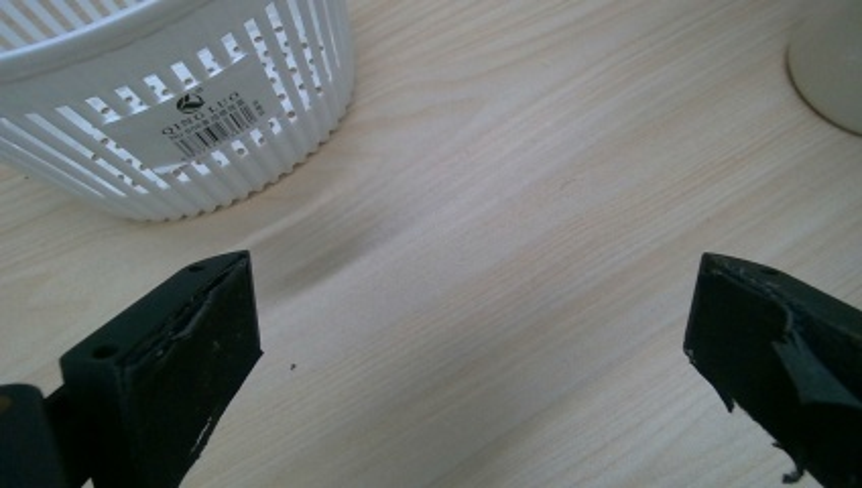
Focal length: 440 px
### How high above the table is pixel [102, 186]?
around 3.8 centimetres

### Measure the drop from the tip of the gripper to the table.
around 6.8 centimetres

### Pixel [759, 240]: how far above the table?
around 0.0 centimetres

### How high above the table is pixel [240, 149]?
around 3.3 centimetres

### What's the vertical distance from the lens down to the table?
around 17.7 centimetres

